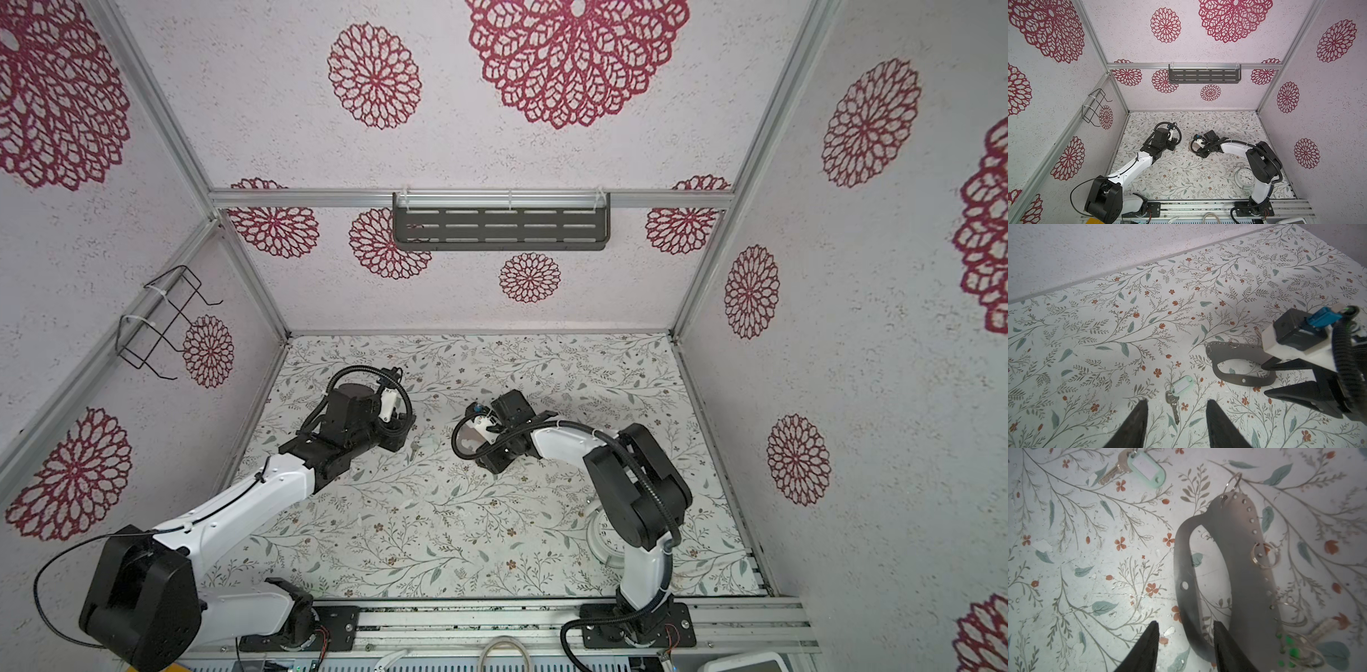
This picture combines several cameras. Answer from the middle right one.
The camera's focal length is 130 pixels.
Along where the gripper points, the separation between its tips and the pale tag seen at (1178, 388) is 112 millimeters.
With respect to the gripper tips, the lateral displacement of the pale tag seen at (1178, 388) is 6 millimeters to the right.
